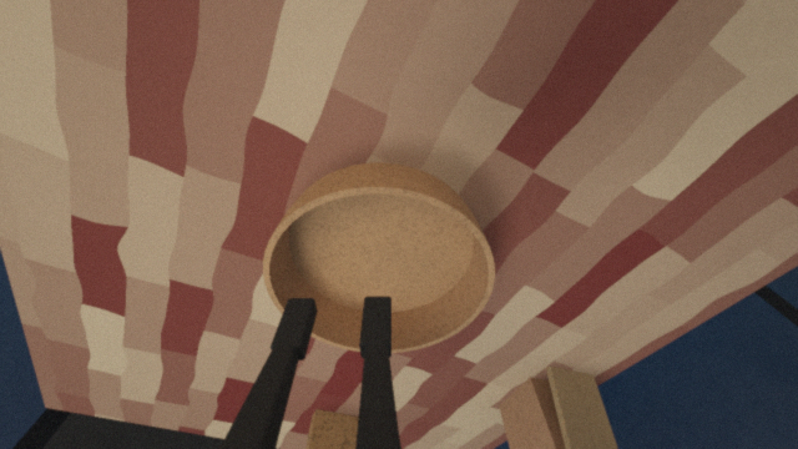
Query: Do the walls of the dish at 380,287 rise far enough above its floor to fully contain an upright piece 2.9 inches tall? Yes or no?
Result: No.
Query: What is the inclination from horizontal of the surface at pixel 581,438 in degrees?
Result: 77
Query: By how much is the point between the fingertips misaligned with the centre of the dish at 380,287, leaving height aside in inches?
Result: 2.5
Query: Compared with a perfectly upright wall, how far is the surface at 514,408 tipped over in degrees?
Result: 0
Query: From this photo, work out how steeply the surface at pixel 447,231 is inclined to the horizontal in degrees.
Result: 0
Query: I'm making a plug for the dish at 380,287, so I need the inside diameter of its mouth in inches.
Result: 5.5
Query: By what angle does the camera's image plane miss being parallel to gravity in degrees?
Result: 55
